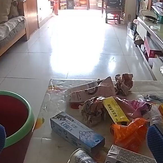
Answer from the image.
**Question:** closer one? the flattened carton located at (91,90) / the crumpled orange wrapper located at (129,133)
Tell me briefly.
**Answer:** The crumpled orange wrapper, I think.

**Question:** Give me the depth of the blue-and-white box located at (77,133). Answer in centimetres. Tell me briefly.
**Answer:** Approximately 41 cm.

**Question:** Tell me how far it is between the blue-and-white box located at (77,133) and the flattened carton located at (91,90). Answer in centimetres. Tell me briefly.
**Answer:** approx 17 cm

